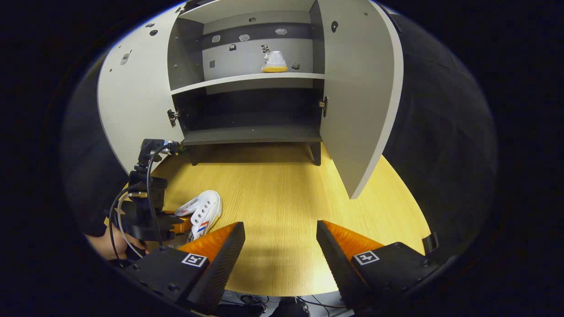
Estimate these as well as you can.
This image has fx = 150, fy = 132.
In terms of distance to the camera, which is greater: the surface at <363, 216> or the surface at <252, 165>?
The surface at <252, 165>
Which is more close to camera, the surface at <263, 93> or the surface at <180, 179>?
The surface at <180, 179>
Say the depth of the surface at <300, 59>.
Approx. 478 mm
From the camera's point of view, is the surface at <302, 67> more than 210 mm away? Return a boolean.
True
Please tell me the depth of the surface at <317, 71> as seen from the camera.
Approx. 439 mm
